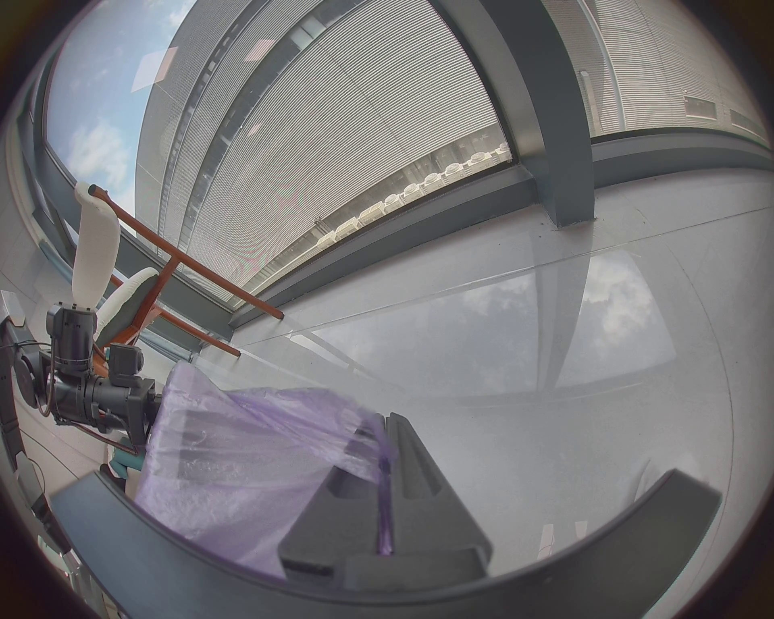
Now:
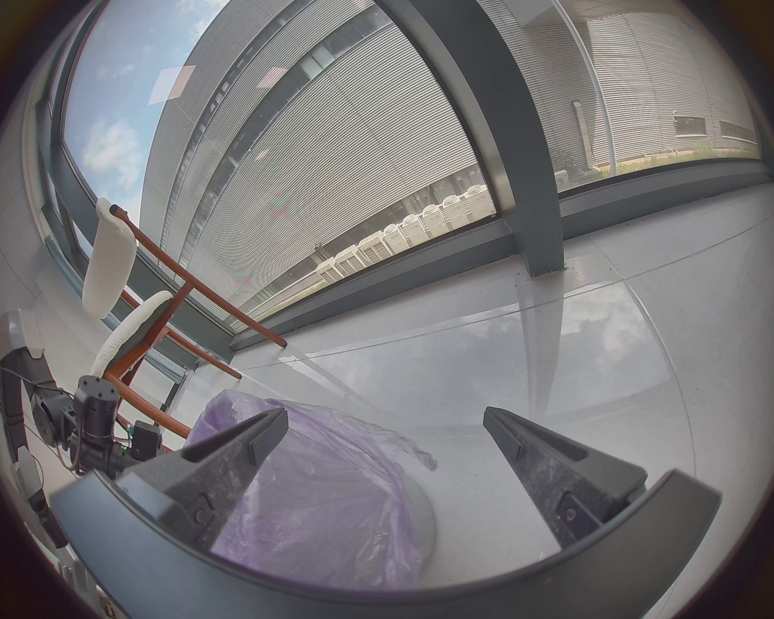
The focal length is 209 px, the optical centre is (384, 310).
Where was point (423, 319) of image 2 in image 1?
[431, 279]
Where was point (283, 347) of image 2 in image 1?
[280, 319]
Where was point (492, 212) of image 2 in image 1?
[507, 159]
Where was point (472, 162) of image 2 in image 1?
[480, 102]
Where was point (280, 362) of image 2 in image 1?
[278, 335]
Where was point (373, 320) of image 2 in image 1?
[373, 283]
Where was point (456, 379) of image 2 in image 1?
[471, 344]
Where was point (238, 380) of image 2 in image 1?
[238, 357]
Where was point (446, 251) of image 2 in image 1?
[454, 202]
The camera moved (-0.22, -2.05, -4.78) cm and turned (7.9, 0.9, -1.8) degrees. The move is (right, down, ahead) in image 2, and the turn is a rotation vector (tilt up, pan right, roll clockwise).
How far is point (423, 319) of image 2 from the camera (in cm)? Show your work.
Same point in image 1: (431, 279)
Lens distortion: small
With the camera's turn undone = (431, 279) rotated by (-7.9, -0.9, 1.8) degrees = (428, 310)
Parallax in y = 310 - 319 = -9 px, too small to triangulate
Depth by eye ≈ 40.3 cm
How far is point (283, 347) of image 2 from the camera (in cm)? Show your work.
Same point in image 1: (280, 319)
Lens distortion: small
With the camera's turn undone = (280, 319) rotated by (-7.9, -0.9, 1.8) degrees = (274, 345)
Parallax in x = 274 - 283 = -9 px, too small to triangulate
Depth by eye ≈ 70.2 cm
